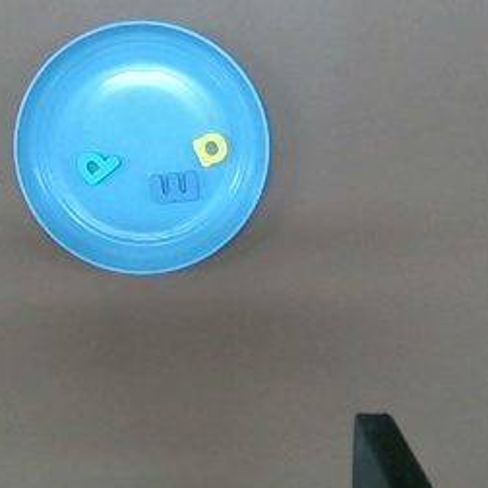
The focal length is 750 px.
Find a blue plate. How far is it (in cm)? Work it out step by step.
Position in the image: (144, 138)
Endpoints: (14, 148), (268, 148)
Size in pixels = 268 - 14 = 254 px
True size: about 19.6 cm
Depth = focal length * true size / size in pixels = 750 * 19.6 / 254 = 57.9 cm
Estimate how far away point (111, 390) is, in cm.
62.8
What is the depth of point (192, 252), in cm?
58.9
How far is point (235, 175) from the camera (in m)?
0.593
